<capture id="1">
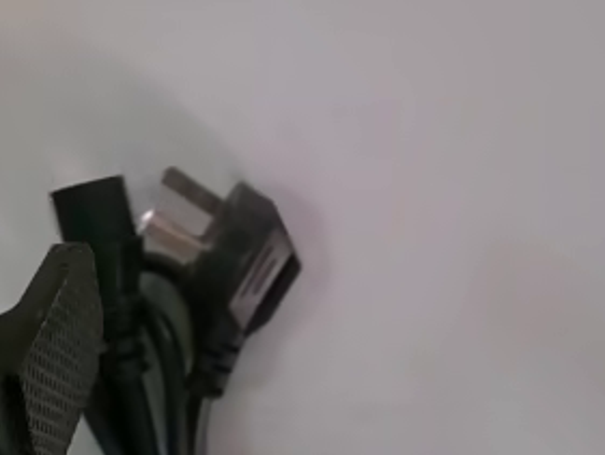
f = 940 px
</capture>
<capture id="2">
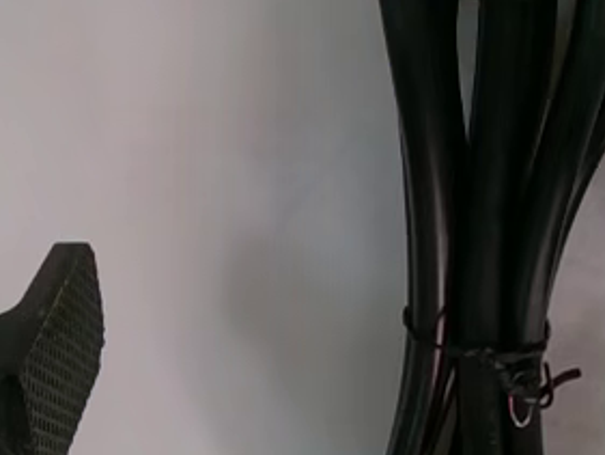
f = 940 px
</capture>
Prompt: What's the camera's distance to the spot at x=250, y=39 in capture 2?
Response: 176 millimetres

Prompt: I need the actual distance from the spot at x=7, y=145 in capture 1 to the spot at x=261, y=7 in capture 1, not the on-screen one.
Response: 99 millimetres

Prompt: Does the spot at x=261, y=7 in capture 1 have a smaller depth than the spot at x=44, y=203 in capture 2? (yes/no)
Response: No

